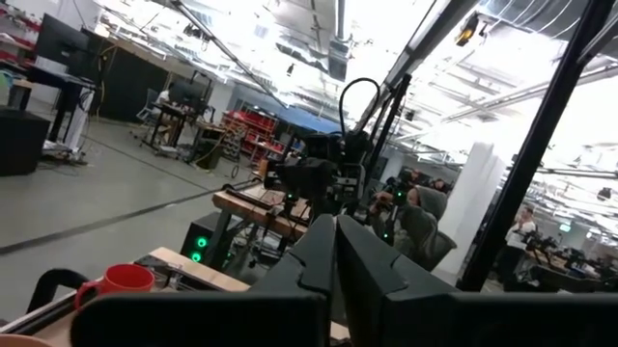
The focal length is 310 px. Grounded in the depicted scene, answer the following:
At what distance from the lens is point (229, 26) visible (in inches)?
220.30

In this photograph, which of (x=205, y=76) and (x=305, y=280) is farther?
(x=205, y=76)

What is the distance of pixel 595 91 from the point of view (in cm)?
330.0

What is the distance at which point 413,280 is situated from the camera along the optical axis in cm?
6.1

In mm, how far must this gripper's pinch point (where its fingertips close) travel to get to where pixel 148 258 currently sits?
857

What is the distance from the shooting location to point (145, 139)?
20.413 feet

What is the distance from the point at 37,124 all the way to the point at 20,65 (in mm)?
722

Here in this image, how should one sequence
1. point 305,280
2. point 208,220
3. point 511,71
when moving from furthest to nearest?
point 511,71, point 208,220, point 305,280

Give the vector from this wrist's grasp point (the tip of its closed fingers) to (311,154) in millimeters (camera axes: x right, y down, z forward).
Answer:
(-9, -59, 463)

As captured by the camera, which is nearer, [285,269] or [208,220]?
[285,269]

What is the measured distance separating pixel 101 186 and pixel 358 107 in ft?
13.130

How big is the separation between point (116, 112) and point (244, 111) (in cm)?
235.8

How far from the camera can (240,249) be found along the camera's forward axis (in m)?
2.896

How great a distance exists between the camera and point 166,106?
5829 mm

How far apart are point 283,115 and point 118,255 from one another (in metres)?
4.096

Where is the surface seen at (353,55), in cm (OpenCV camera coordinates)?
(69.7, -196.7, 506.8)

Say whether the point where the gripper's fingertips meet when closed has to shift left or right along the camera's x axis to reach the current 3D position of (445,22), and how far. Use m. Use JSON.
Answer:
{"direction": "right", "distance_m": 0.893}

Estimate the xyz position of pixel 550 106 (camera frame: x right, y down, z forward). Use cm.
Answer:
(51.1, -14.9, 65.9)

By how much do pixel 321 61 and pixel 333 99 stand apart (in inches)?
27.94

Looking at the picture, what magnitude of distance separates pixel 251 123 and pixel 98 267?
4.223m

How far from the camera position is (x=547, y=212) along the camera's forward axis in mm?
4952

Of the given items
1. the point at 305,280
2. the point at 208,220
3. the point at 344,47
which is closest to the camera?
the point at 305,280

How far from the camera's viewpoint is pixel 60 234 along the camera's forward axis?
236.9cm

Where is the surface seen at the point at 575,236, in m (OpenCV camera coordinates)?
(4.077, 0.929, 4.761)

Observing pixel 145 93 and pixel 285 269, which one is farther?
pixel 145 93

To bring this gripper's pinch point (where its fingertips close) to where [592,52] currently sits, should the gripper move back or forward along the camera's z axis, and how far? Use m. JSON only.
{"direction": "forward", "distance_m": 0.522}

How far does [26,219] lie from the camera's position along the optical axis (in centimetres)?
238.8
